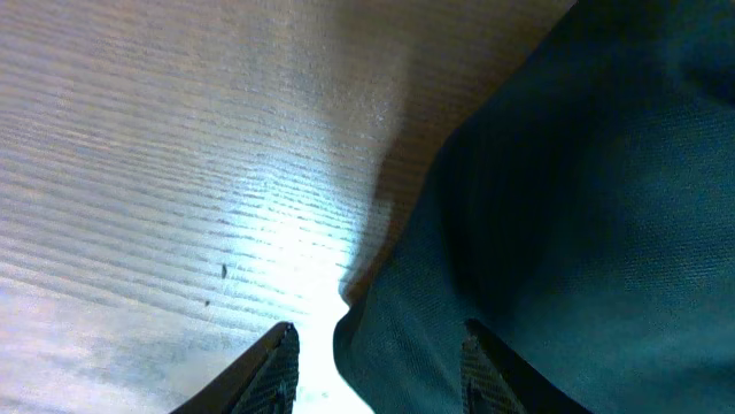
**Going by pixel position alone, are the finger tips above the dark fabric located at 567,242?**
No.

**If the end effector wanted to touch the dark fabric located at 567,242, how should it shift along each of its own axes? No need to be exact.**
You'd move 5 centimeters to the right, 2 centimeters up and 1 centimeter forward.

